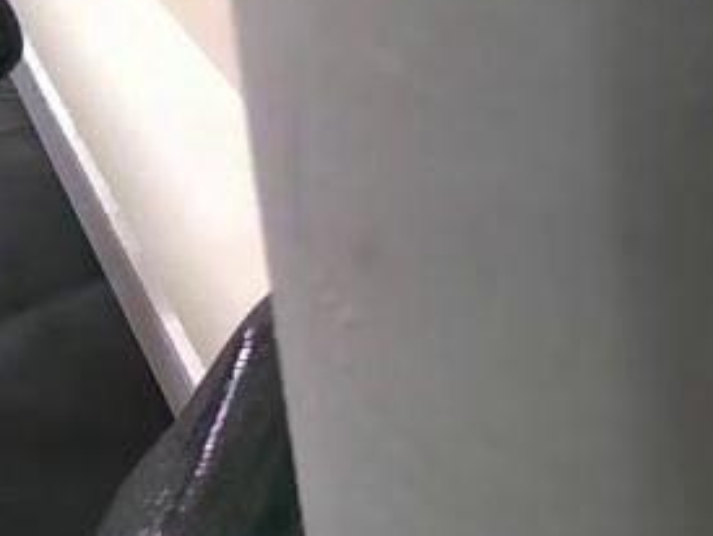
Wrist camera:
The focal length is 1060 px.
Question: Distance of the surface at <615, 68> relative to the surface at <667, 271>? (in cm)
Answer: about 1.0 centimeters

Question: I want to know how far the surface at <152, 524> is from the camera. (in cm)
Answer: about 6.6 centimeters

Question: What's the distance between the surface at <641, 48> and the surface at <266, 498>? (in cm)
Answer: about 3.6 centimeters

